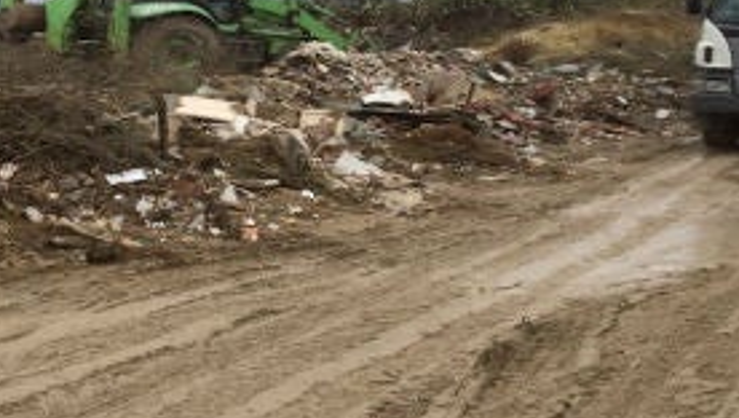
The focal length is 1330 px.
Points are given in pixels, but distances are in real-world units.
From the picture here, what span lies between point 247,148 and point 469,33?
22.7m

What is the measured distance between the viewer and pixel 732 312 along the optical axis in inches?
298

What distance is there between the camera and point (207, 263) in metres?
8.54

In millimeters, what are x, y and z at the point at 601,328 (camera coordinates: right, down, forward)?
(1186, 611, 7136)

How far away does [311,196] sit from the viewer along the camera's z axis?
427 inches

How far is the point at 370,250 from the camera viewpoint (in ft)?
30.1

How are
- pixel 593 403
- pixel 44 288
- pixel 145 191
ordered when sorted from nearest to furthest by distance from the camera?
1. pixel 593 403
2. pixel 44 288
3. pixel 145 191

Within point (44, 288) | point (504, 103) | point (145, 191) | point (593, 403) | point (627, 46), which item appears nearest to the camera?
point (593, 403)

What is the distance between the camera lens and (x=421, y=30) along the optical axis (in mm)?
33260

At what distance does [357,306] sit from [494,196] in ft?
15.0

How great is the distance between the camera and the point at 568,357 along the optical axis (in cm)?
656

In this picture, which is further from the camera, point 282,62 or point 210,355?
point 282,62

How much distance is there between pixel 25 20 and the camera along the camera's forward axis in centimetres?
1824

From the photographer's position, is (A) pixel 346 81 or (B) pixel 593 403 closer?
(B) pixel 593 403

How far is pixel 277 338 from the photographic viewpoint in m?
6.76

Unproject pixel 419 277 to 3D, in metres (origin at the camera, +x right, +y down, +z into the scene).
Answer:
(0.30, 0.42, 8.30)

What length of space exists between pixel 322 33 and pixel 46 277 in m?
12.2

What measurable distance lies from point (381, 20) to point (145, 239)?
82.4ft

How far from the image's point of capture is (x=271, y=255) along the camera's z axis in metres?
8.92

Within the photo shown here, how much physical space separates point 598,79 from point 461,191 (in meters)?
10.8

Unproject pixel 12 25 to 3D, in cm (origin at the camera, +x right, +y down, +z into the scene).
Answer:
(-501, -257, 1818)

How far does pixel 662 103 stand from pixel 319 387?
15783 millimetres

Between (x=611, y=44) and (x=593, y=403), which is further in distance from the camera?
(x=611, y=44)
